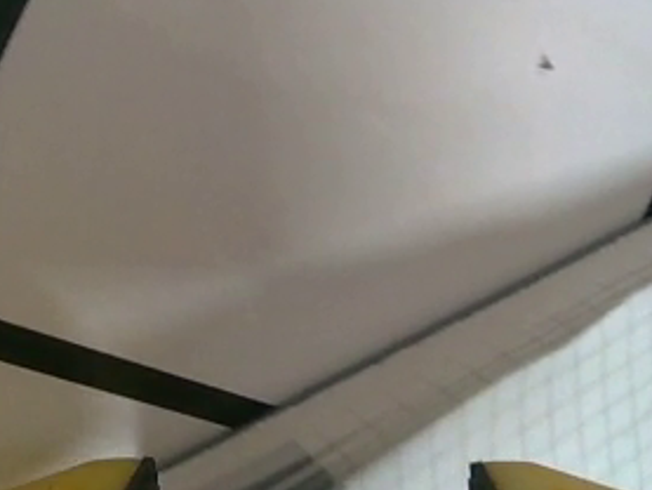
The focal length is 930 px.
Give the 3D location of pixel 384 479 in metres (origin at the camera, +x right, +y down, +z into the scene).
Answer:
(0.006, 0.025, 0.105)

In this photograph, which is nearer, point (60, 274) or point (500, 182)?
point (60, 274)

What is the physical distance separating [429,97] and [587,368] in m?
0.04

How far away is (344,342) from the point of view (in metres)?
0.12

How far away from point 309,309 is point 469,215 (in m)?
0.03

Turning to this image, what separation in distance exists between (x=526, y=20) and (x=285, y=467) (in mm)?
65

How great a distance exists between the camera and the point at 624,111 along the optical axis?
135 millimetres

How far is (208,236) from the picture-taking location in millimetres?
104

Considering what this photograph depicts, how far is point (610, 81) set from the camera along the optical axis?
0.435ft

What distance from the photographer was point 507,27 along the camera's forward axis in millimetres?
120

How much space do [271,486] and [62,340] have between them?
2.7 centimetres

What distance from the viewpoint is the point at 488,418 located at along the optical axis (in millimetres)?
113

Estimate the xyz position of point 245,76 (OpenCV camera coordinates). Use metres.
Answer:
(-0.009, -0.019, 0.102)

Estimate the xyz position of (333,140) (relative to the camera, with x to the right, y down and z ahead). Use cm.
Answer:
(0.1, -1.3, 11.0)

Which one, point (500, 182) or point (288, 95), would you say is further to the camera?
point (500, 182)

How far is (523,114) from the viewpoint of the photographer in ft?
0.41

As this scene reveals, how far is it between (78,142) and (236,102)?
0.02 meters

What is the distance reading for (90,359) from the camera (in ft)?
0.33

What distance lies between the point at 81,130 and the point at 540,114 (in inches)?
2.51

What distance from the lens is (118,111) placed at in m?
0.10
